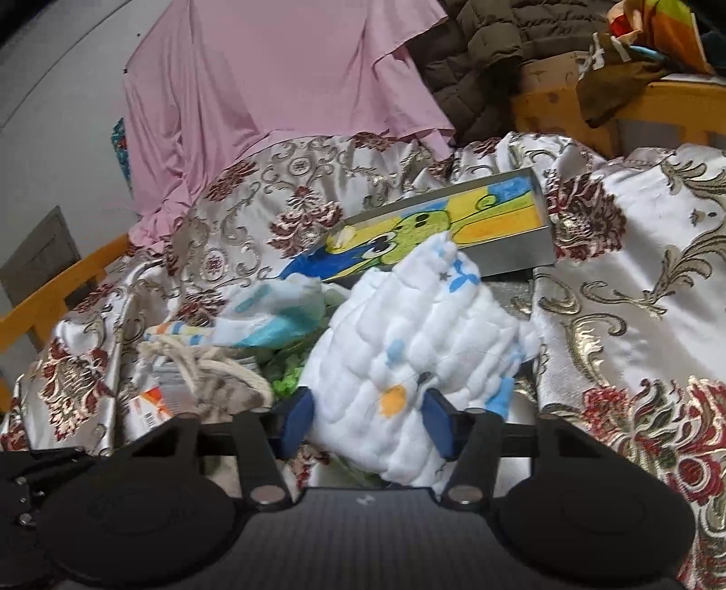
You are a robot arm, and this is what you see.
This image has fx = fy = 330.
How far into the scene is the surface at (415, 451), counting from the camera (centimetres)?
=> approx. 13.1 centimetres
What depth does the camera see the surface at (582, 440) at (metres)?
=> approx. 0.070 metres
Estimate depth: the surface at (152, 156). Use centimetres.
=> approx. 98.8 centimetres
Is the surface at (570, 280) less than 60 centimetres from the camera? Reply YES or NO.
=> YES
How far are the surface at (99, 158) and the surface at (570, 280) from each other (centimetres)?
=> approx. 170.1 centimetres
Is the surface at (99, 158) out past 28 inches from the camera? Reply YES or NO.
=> YES
